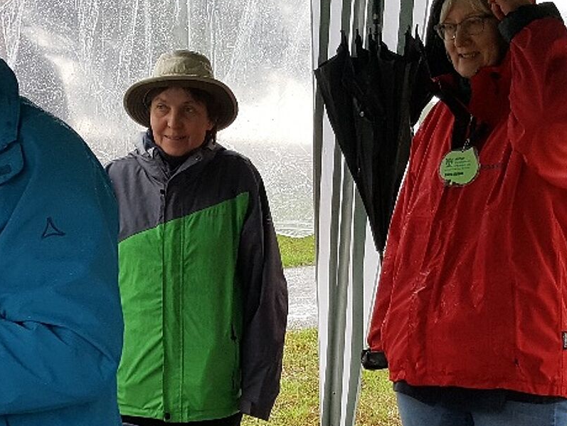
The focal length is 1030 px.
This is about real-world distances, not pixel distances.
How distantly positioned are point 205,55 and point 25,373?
2.12m

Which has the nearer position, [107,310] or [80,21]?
[107,310]

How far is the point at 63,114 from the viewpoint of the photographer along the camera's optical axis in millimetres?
3080

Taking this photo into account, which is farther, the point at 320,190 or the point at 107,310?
the point at 320,190

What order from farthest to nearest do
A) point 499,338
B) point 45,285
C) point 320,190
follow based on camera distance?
point 320,190, point 499,338, point 45,285

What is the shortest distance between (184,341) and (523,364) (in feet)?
3.23

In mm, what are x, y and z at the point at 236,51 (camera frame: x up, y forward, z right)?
(512, 3368, -158)

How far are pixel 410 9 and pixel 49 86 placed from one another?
114 centimetres

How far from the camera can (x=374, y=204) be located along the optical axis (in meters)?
3.19

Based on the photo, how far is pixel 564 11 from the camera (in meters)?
3.42

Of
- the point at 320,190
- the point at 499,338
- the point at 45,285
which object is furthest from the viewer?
the point at 320,190

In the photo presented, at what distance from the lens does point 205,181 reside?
3.08 meters

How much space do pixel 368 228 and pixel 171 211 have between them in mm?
698

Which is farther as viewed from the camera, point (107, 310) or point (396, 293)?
point (396, 293)

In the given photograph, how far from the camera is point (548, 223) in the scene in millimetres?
2685

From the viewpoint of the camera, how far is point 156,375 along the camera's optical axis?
9.88ft

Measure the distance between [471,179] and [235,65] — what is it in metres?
0.98

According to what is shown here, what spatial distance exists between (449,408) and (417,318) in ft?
0.81

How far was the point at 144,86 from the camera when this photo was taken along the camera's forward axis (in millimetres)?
3143

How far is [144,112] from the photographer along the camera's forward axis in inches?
131

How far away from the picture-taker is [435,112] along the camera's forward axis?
9.57ft

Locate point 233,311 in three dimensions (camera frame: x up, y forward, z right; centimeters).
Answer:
(-30, 308, -15)

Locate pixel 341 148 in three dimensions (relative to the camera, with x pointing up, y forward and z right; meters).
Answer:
(0.19, 3.23, 0.17)
